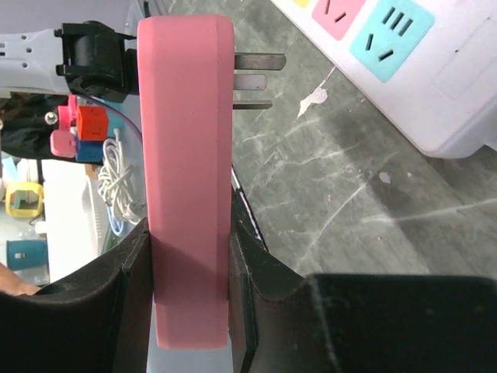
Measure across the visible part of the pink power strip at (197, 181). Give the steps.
Physical span ≈ 2.9 cm
Opposite edges: (146, 181), (230, 181)
Apparent span = 230 − 146 = 84 px
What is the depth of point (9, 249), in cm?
249.9
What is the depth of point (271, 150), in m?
0.302
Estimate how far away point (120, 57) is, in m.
0.427
